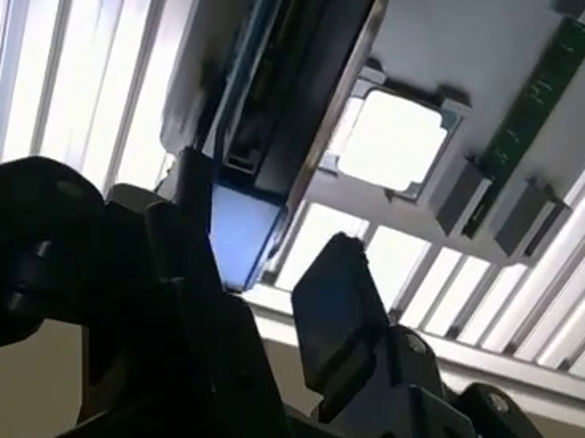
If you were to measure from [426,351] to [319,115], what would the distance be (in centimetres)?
6.0

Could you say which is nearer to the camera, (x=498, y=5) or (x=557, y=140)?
(x=498, y=5)

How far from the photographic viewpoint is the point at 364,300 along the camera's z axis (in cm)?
13.2

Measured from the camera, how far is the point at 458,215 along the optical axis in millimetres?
311

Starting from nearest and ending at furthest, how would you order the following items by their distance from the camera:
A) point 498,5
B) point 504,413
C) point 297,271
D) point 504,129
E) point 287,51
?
point 504,413, point 287,51, point 498,5, point 504,129, point 297,271

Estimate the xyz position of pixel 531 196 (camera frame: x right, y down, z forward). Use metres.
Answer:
(0.117, -0.011, 0.323)

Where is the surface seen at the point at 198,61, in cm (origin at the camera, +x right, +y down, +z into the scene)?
(-4.3, -7.1, 28.8)

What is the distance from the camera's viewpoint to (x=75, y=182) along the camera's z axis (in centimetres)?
10.8

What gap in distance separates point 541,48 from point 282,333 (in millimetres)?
202

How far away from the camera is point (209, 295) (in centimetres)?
9.5

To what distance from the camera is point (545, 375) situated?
0.399 m

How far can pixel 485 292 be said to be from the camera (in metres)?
0.368

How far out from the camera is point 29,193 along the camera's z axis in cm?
9.9

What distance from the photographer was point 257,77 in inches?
5.75

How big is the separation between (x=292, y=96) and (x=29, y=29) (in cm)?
19.1

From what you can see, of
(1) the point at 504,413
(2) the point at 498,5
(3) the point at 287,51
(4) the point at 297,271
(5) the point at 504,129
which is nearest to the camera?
(1) the point at 504,413

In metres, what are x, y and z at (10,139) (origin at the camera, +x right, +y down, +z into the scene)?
(-0.142, -0.040, 0.309)

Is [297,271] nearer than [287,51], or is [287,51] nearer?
[287,51]

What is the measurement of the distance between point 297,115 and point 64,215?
6.8 cm

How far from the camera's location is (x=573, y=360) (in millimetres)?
399

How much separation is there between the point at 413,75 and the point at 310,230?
0.096 meters

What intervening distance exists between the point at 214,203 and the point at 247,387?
8.2cm

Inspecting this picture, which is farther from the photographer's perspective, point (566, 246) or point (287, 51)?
point (566, 246)
